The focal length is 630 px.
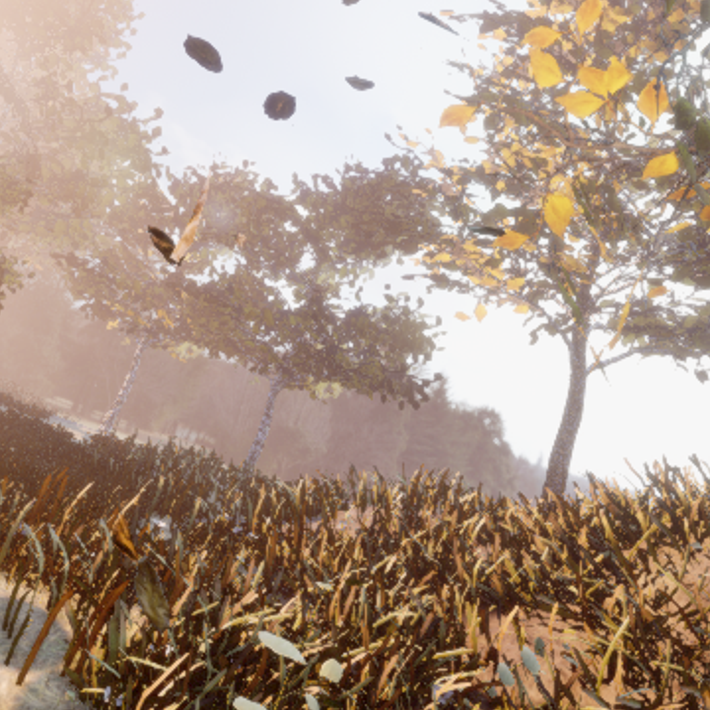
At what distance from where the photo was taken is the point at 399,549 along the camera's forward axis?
12.4 m

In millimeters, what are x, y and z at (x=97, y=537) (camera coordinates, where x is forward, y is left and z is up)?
(10672, 4315, -2928)

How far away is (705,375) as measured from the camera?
3495 centimetres

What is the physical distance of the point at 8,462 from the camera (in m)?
13.8

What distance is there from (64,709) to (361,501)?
32.4 ft

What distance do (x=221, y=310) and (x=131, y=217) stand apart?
1115 centimetres

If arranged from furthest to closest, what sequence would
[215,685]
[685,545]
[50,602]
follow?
[685,545] > [50,602] > [215,685]

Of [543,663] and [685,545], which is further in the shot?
[685,545]

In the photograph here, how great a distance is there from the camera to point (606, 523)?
1094 cm

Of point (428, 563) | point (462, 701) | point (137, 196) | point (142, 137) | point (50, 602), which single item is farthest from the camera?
point (137, 196)

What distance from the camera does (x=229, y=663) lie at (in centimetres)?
721

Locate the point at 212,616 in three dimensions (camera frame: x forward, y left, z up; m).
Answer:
(7.37, 1.62, -2.78)

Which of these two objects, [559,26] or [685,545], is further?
[559,26]

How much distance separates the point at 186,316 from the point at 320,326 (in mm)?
9677

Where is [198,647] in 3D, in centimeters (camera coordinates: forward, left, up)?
(718, 172, -302)

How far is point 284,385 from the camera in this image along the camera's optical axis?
120ft

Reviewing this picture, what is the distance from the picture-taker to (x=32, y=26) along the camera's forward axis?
33.0m

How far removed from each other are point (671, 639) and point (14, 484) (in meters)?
10.6

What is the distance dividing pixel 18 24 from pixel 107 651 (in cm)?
3751

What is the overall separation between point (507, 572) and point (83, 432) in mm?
22346

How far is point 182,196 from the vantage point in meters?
40.7

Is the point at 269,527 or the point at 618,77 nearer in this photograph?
the point at 618,77

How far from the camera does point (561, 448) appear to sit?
32.2 metres
